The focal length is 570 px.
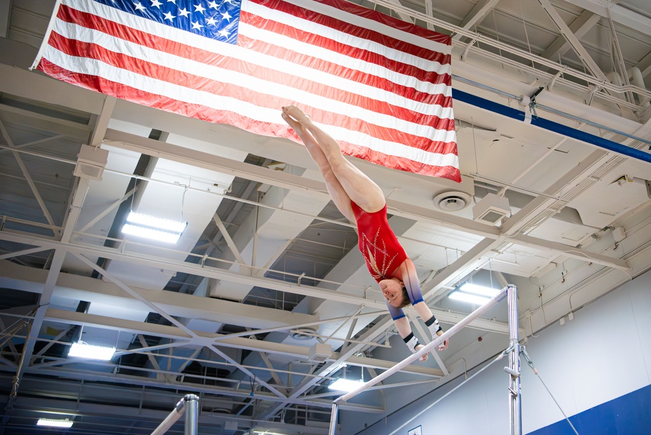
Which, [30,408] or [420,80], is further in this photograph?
[30,408]

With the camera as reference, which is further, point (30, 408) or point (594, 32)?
point (30, 408)

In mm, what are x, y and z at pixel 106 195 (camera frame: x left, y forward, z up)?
(3941, 10188, 404)

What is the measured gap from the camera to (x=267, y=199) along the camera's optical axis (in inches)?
449

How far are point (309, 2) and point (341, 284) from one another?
274 inches

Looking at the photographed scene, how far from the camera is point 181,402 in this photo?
3.79 m

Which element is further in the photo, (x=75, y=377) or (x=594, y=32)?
(x=75, y=377)

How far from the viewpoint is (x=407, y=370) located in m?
15.1

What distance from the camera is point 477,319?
42.3ft

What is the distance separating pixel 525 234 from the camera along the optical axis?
11.4 meters

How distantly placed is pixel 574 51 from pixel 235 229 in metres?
8.35

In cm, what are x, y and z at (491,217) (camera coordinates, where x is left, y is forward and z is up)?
(-344, 1170, 1)

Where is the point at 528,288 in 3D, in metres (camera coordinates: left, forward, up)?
(-4.95, 13.82, -1.72)

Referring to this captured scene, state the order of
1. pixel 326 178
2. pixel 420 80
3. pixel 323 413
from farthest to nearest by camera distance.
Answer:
1. pixel 323 413
2. pixel 420 80
3. pixel 326 178

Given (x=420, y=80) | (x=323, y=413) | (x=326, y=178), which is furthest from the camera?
(x=323, y=413)

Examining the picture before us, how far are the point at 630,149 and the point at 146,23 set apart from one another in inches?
289

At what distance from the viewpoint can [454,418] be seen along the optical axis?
568 inches

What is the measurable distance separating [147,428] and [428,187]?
14232mm

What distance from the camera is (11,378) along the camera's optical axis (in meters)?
16.9

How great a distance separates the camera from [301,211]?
35.2 ft

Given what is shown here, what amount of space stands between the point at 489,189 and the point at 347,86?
18.1 feet

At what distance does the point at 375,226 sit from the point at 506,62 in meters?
4.07

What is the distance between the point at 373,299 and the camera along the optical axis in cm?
1261
